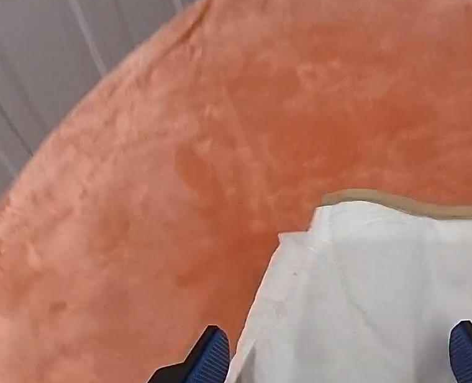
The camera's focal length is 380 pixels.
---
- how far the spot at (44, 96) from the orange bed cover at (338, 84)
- Roughly 0.894 m
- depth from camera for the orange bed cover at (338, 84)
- Roughly 0.317 m
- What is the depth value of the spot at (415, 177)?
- Roughly 0.237 m
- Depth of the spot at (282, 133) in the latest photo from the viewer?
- Roughly 0.288 m
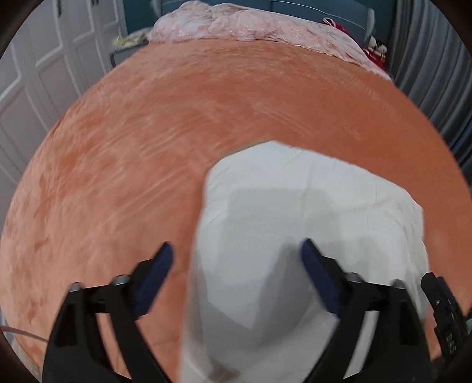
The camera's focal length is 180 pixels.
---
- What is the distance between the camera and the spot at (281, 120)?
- Roughly 0.316 m
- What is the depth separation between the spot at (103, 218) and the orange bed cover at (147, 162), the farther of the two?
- Roughly 0.053 m
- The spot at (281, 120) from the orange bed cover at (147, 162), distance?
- Roughly 0.246 m
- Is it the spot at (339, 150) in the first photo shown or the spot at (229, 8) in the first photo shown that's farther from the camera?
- The spot at (229, 8) in the first photo shown
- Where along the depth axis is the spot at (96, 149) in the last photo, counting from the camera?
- Roughly 0.267 m
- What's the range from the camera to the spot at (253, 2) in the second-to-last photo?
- Roughly 0.469 m
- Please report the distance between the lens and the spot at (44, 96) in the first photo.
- Roughly 0.933 m
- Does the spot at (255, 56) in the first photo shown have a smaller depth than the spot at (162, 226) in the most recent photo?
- Nope
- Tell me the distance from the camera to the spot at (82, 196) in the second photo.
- Roughly 0.215 m
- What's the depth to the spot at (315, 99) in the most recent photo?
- Roughly 0.379 m
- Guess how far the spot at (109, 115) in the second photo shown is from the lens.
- Roughly 0.329 m
